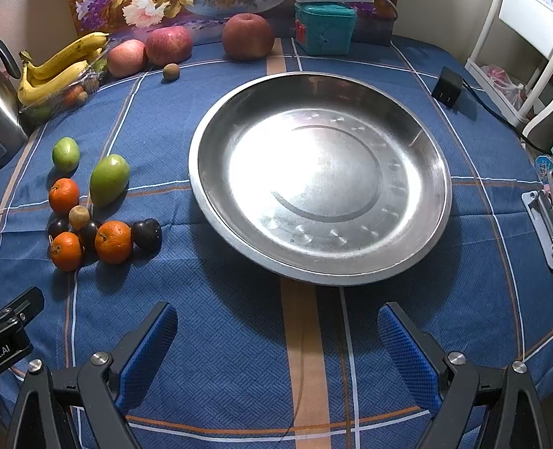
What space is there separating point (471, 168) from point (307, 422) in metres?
0.31

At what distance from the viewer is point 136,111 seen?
275 mm

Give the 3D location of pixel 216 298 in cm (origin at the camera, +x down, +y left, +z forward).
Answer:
(5.4, 4.4, 18.0)

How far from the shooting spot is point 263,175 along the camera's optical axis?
227 mm

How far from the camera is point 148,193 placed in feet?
0.73

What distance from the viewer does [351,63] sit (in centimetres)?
31.8

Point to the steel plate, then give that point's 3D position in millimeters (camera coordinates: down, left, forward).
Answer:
(423, 145), at (-80, -146, 218)

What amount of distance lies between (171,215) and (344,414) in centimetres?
21.0

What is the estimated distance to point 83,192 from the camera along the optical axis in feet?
0.74

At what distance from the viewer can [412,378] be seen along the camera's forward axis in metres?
0.07

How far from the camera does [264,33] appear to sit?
0.28 metres

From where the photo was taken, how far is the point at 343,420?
13.9cm

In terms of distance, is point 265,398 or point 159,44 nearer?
point 265,398

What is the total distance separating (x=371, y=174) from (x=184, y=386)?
24.0 cm

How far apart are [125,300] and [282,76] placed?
0.27 m

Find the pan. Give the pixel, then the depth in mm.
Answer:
(319, 179), 226 mm

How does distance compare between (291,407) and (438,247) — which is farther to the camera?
(438,247)

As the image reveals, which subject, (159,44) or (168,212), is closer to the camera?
(168,212)

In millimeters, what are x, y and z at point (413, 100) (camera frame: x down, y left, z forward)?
(-170, -186, 285)
